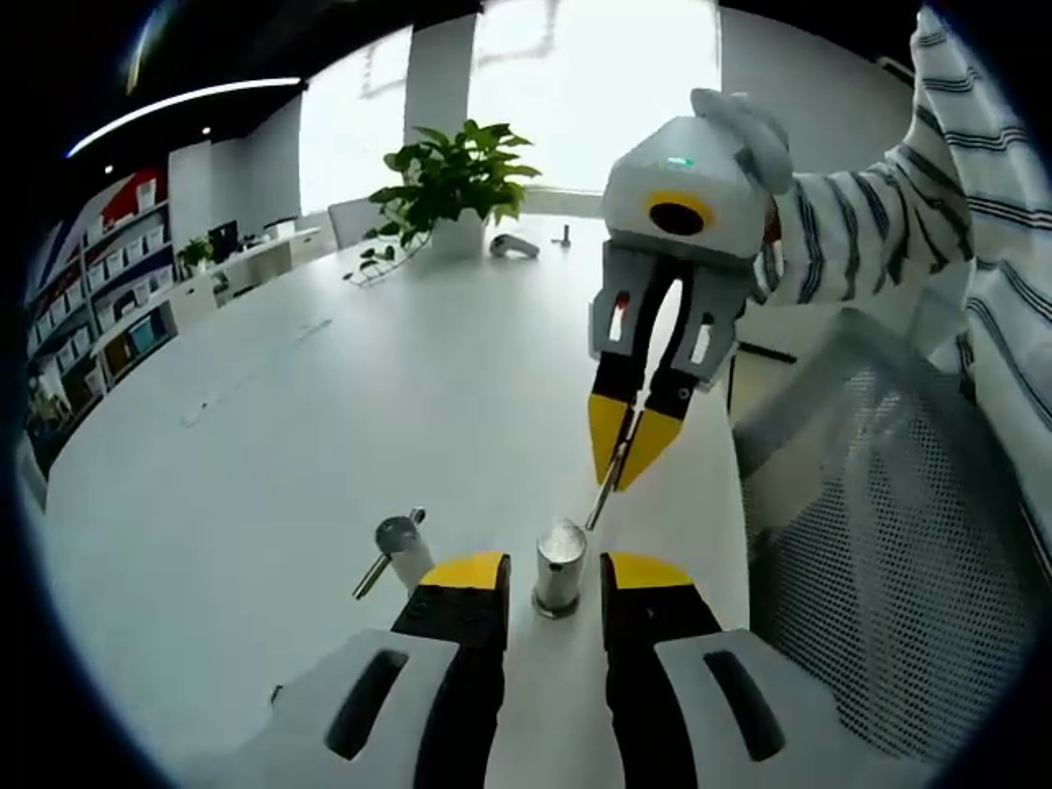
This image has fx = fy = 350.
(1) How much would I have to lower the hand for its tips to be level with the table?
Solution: 7.3 cm
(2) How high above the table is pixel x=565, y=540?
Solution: 6.6 cm
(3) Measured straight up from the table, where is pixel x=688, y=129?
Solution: 22.2 cm
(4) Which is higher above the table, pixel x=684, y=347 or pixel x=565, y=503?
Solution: pixel x=684, y=347
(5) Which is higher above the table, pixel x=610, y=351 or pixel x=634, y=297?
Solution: pixel x=634, y=297
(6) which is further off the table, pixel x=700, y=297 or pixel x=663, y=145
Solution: pixel x=663, y=145
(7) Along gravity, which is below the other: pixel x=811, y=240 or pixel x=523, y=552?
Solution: pixel x=523, y=552
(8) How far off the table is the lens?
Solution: 18.8 cm
